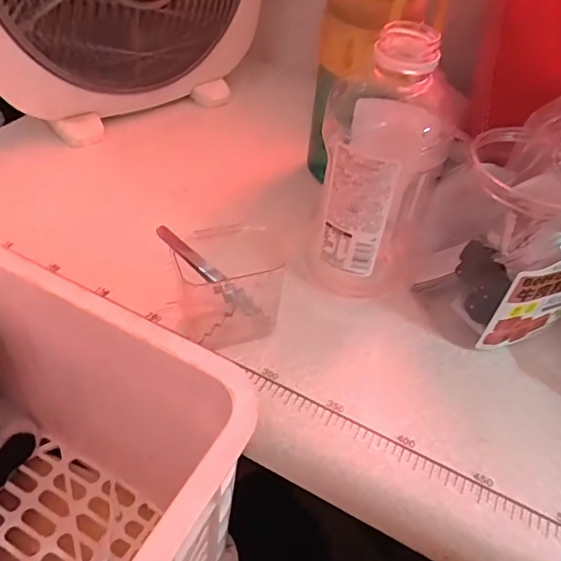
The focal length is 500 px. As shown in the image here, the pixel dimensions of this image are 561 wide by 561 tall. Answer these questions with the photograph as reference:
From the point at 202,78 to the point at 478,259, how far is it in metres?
0.414

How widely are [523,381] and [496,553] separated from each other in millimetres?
129

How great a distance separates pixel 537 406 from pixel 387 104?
0.239 metres

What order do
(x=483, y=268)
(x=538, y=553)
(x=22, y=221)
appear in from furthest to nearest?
(x=22, y=221)
(x=483, y=268)
(x=538, y=553)

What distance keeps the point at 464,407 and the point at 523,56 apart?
28.9 centimetres

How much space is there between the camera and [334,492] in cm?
32.1

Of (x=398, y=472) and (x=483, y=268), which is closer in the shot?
(x=398, y=472)

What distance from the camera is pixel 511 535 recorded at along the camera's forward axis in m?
0.291

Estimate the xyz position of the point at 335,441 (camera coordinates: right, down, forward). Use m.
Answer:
(0.036, 0.105, 0.324)

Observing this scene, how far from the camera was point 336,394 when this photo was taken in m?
0.348

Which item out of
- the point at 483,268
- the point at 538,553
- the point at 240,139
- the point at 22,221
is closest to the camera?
the point at 538,553

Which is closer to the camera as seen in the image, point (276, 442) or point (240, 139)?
point (276, 442)

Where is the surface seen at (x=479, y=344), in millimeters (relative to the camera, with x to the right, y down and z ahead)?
(151, 49, 377)

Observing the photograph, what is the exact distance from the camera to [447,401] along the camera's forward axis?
13.87 inches

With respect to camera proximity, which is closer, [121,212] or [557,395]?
[557,395]

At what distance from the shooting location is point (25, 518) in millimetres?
455

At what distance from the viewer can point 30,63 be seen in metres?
0.465

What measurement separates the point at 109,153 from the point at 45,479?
1.101 ft

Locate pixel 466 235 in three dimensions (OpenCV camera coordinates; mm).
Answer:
(149, -36, 394)

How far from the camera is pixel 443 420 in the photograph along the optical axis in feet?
1.113

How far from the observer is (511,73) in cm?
42.5

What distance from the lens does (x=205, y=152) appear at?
536mm

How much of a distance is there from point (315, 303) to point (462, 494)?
173mm
